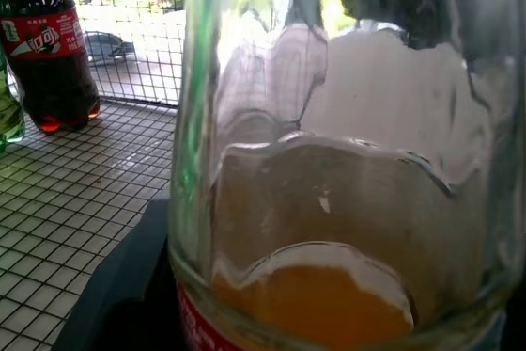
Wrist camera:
2 in of clearance, enough for the red-and-white label near x=54, y=35? (yes/no) Yes
camera to the bottle near x=33, y=11 distance pls
Report lengths in inches. A rough figure will do. Just the number. 11
Find the distance between the red-and-white label near x=54, y=35 and the camera. Report lengths in inches. A rough figure will do. Just the number. 11
